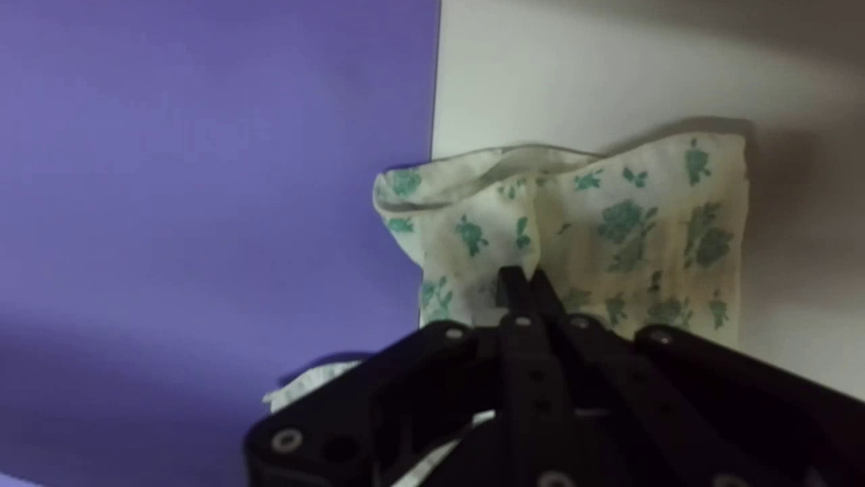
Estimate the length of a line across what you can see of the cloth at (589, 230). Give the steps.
Actual size ≈ 13.9 cm
Endpoints: (382, 216), (740, 241)
Apparent size = √((740 − 382)² + (241 − 216)²) = 359 px
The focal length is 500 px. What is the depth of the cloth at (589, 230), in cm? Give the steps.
Depth = focal length × actual size / apparent size = 500 × 13.9 / 359 = 19.4 cm
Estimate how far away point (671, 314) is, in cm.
18.8
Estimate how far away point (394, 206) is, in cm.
20.2
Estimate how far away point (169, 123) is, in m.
0.200
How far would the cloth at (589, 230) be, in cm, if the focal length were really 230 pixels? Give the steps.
Depth = focal length × actual size / apparent size = 230 × 13.9 / 359 = 8.9 cm
